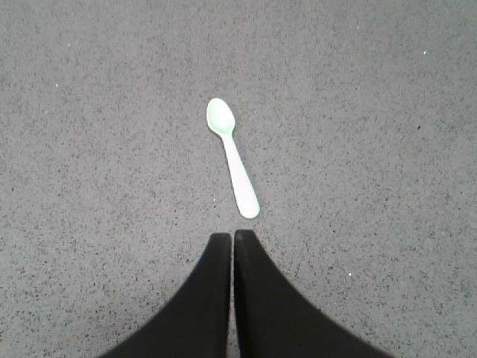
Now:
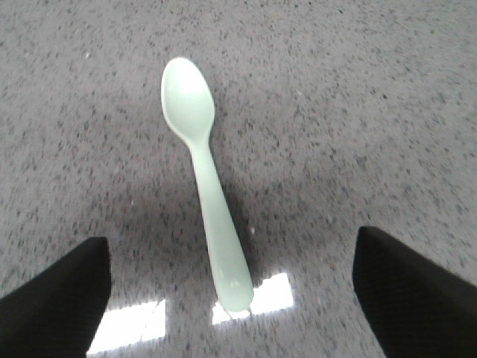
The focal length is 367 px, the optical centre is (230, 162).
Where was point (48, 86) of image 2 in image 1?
[147, 114]
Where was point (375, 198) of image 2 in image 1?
[329, 167]
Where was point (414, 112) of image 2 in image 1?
[348, 126]
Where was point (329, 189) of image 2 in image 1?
[301, 162]
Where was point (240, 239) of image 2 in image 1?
[251, 186]
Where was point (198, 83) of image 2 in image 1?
[226, 109]
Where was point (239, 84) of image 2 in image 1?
[248, 113]
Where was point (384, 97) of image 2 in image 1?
[330, 119]
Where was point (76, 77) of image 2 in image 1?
[161, 110]
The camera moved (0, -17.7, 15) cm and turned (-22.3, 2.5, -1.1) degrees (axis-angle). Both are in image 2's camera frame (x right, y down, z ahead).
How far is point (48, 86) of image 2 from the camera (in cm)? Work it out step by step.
Same point in image 1: (147, 114)
Lens distortion: small
Without the rotation = (147, 114) rotated by (22.3, -2.5, 1.1) degrees = (119, -52)
Shift in y = -52 - 86 = -138 px
Pixels from centre = -52 - 162 = -214 px
Depth = (focal length * move down - pixels from centre * move ahead) / shift = (367 * (-17.7) - (-214) * 15) / (-138) = (-6495.9 - (-3210)) / (-138) = -3285.9 / (-138) = 23.8 cm
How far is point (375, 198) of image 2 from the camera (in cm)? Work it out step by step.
Same point in image 1: (329, 167)
Lens distortion: small
Without the rotation = (329, 167) rotated by (22.3, -2.5, 1.1) degrees = (320, 20)
Shift in y = 20 - 198 = -178 px
Pixels from centre = 20 - 162 = -142 px
Depth = (focal length * move down - pixels from centre * move ahead) / shift = (367 * (-17.7) - (-142) * 15) / (-178) = (-6495.9 - (-2130)) / (-178) = -4365.9 / (-178) = 24.5 cm
